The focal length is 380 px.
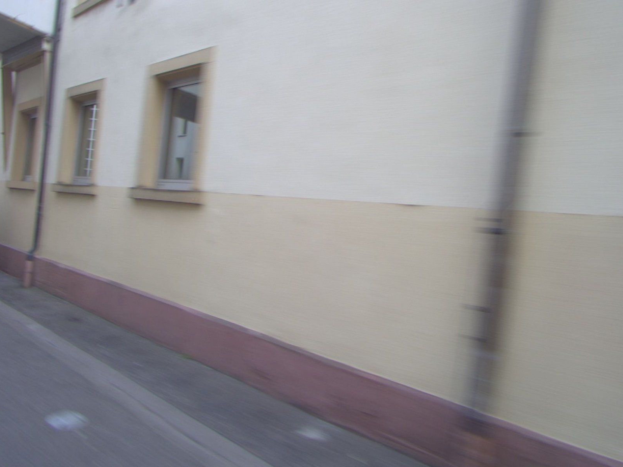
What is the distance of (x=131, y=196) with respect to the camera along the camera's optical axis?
5.20m

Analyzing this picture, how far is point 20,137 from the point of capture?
8.38m

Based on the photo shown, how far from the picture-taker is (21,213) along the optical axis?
7863mm

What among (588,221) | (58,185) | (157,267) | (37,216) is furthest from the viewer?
(37,216)

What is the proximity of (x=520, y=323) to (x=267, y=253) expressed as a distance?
88.9 inches

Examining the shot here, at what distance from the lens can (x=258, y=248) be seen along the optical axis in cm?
385

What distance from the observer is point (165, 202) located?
191 inches

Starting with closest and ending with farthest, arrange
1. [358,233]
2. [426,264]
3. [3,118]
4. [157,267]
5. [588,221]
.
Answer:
[588,221], [426,264], [358,233], [157,267], [3,118]

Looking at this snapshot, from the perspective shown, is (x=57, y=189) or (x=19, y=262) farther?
(x=19, y=262)

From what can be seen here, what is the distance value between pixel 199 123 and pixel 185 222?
43.9 inches

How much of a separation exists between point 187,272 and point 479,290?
323 cm

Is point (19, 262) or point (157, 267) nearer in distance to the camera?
point (157, 267)

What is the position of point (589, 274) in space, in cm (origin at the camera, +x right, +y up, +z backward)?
(164, -23, -224)

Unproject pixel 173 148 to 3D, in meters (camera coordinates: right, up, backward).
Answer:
(-1.97, 1.17, -5.55)

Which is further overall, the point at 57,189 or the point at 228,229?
the point at 57,189

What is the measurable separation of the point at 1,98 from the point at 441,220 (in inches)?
393

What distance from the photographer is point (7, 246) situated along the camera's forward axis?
26.9ft

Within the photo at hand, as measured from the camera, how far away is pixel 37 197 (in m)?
7.39

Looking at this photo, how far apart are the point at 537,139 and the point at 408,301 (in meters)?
1.35

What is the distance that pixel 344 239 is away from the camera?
326 cm

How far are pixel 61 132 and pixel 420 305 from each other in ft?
22.6

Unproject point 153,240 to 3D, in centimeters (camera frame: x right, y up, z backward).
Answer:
(-204, -8, -497)

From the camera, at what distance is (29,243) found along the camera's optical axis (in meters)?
7.57
